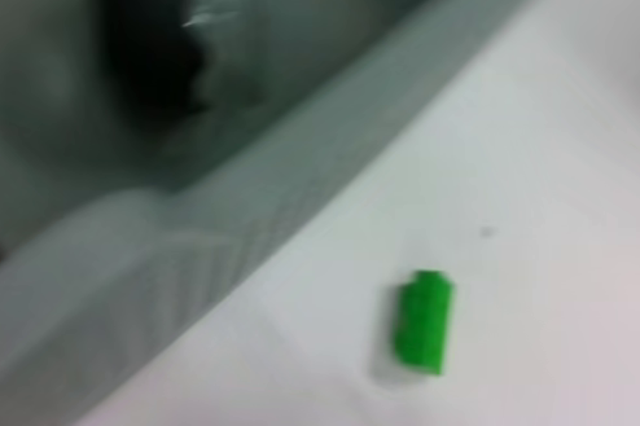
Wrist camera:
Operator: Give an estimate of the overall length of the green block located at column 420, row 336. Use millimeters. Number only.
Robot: 33
